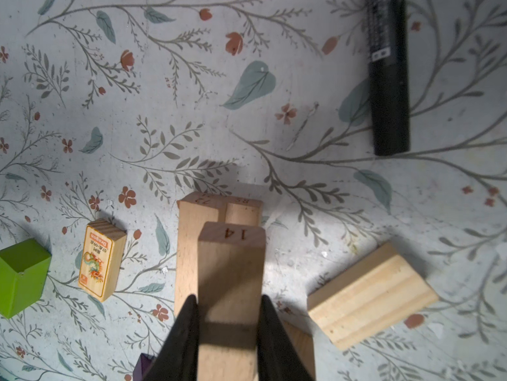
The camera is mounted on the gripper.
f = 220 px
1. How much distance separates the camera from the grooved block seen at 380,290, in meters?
roughly 0.116 m
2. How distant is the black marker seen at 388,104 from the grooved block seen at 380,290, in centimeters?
roughly 8.9 cm
